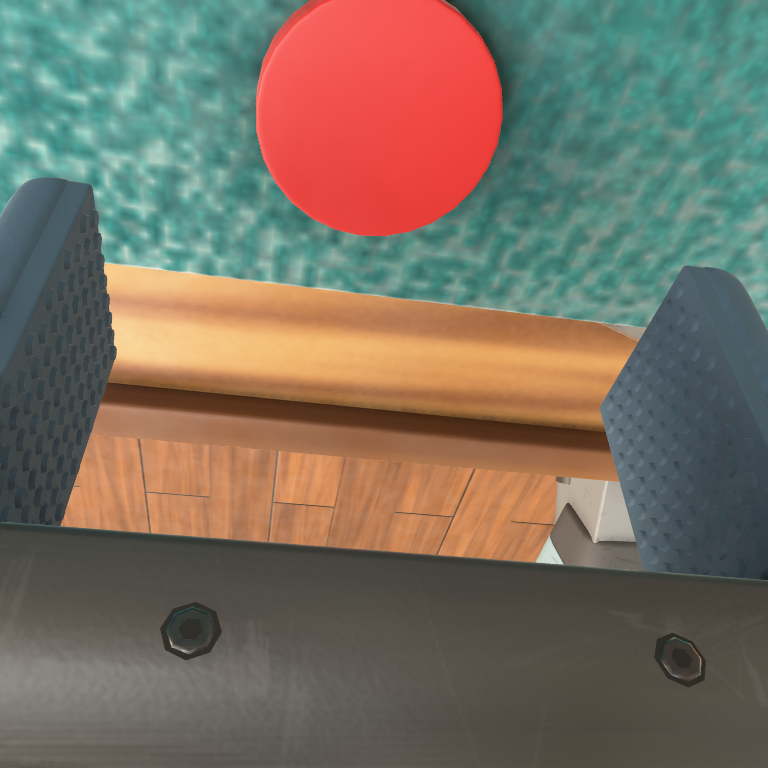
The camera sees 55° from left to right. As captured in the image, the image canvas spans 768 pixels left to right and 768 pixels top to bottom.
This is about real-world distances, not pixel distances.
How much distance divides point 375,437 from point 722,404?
0.613ft

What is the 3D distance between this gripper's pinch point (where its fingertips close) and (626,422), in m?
0.049

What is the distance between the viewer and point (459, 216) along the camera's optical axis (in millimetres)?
212

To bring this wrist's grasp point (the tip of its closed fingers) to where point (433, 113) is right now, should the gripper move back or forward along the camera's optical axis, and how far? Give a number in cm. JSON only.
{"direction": "forward", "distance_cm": 4.7}

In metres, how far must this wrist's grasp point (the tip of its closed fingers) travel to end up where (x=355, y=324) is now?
0.128

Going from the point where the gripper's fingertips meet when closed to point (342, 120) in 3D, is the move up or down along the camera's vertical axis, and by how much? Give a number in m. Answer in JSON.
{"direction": "up", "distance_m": 0.050}

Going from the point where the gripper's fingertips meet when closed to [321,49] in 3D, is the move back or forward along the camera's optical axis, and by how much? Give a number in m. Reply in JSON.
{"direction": "forward", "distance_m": 0.035}

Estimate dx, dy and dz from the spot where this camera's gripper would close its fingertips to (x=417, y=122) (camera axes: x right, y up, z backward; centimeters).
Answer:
(0.8, 5.1, -4.8)

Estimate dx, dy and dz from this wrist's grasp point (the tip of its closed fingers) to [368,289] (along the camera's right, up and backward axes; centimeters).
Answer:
(-0.5, 1.7, -10.1)

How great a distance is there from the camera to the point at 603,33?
0.175m

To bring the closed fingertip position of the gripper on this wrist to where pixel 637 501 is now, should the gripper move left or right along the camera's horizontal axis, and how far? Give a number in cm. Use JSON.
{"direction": "right", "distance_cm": 4.5}

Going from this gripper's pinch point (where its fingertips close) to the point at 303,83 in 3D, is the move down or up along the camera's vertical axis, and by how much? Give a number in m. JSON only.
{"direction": "up", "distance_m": 0.057}

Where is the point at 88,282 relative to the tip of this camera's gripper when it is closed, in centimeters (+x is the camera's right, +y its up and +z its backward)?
(-4.6, 0.3, 1.7)

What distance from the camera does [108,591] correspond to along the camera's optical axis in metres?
0.062

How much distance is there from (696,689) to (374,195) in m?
0.148

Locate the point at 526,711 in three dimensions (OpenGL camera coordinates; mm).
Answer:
(12, -27, -61)

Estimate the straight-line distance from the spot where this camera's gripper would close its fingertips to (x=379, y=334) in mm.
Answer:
131

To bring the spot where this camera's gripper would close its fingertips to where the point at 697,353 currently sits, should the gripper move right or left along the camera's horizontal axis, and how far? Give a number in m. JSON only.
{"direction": "right", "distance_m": 0.049}

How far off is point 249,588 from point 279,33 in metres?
0.145

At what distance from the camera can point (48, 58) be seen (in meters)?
0.177
